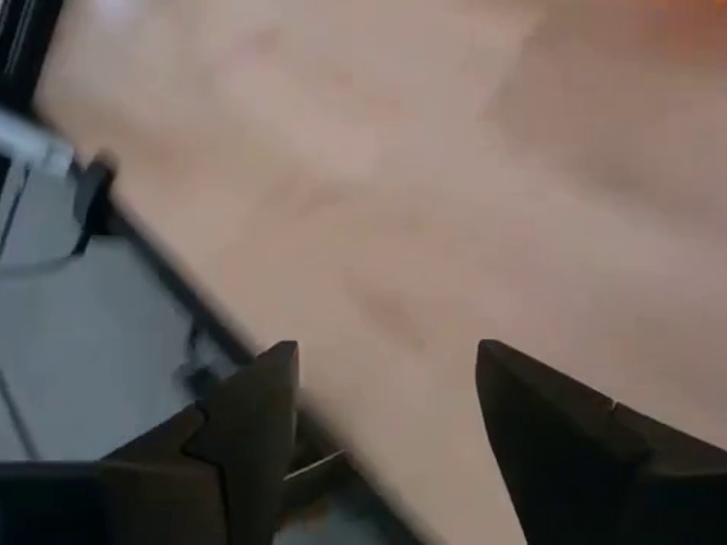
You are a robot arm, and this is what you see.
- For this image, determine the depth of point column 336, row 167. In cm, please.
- Roughly 24.1 cm.
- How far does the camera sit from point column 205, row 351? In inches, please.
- Roughly 11.2 in.
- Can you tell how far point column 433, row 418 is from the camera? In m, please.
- Roughly 0.203 m.
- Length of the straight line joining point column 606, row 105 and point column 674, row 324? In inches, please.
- Roughly 3.1 in.
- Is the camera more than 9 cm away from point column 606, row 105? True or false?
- True.
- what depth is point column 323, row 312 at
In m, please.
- Roughly 0.240 m.
